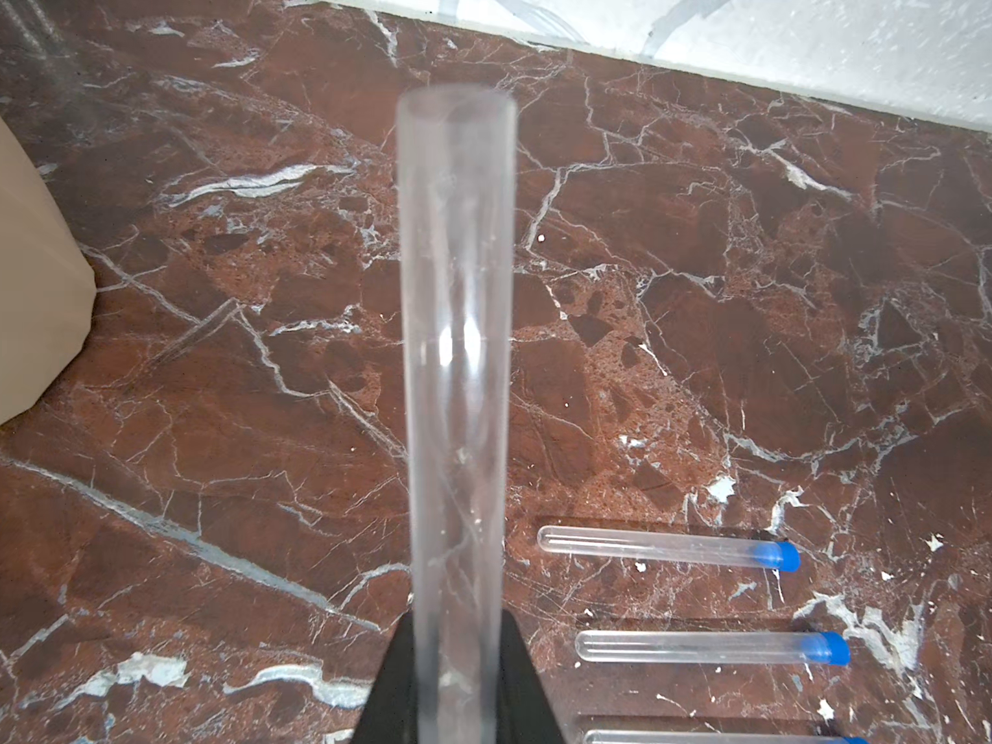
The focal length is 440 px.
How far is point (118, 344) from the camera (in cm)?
25.7
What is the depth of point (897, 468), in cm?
31.2
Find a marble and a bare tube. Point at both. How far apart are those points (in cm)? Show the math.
Marble: at (123, 582), depth ≈ 22.0 cm
Bare tube: at (598, 644), depth ≈ 24.1 cm
Gap in the image plane ≈ 25.0 cm
Depth gap = 24.1 - 22.0 = 2.1 cm
Distance = sqrt(gap in the image plane^2 + depth gap^2) = sqrt(25.0^2 + 2.1^2) = 25.1 cm
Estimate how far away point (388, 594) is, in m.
0.237
